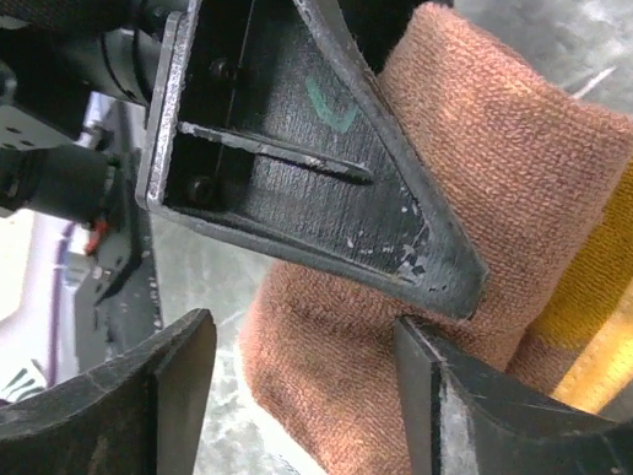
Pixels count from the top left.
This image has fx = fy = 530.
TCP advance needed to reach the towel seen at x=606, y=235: 0.6 cm
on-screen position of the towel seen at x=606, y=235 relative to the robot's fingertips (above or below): above
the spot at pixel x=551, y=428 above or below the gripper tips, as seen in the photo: below
